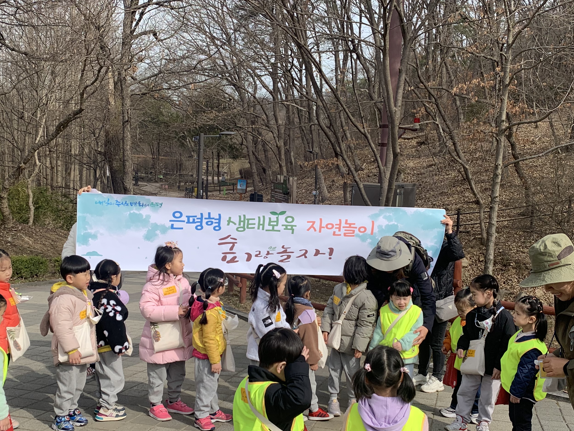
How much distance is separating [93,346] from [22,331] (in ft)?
1.82

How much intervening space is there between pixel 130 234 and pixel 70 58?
10.8 metres

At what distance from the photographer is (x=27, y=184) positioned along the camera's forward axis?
2194cm

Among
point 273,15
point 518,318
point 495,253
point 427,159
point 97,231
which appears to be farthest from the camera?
point 427,159

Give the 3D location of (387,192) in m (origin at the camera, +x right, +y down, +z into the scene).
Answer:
(1.40, -0.32, 8.59)

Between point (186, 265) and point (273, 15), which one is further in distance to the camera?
point (273, 15)

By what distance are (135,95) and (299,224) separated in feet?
37.2

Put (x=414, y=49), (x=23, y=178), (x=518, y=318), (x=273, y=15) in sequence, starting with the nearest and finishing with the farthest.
(x=518, y=318) < (x=273, y=15) < (x=414, y=49) < (x=23, y=178)

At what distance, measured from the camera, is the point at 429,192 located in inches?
833

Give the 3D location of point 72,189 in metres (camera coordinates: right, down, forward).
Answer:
(-11.05, -1.34, 32.46)

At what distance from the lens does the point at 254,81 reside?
1871cm

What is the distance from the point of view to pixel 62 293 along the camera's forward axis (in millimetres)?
4752

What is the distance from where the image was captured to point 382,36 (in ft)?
26.5

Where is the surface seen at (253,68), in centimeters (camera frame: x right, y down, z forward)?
(-72, -319, 1362)

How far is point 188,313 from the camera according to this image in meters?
5.12

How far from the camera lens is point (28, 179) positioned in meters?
22.2

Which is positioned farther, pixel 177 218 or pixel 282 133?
pixel 282 133

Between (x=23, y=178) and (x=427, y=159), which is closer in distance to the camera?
(x=23, y=178)

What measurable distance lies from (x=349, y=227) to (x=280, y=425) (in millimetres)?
3820

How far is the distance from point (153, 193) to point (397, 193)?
39013 mm

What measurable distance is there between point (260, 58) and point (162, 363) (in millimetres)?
8988

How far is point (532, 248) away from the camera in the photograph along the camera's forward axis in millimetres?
3127

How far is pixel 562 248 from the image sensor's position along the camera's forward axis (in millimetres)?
3004
